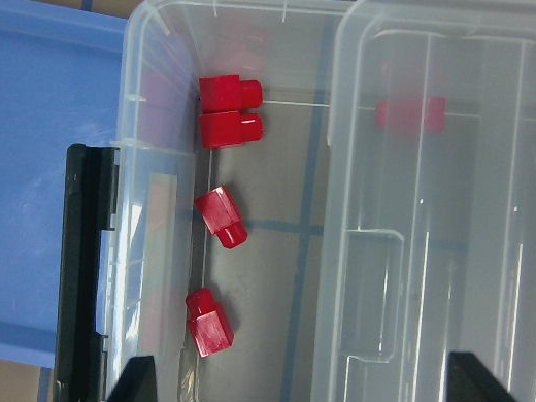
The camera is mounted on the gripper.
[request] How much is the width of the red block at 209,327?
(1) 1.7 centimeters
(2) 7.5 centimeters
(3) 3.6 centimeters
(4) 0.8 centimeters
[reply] 3
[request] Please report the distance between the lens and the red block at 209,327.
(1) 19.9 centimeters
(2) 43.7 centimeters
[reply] 2
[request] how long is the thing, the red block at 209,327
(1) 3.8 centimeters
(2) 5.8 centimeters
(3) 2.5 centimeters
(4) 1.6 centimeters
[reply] 2
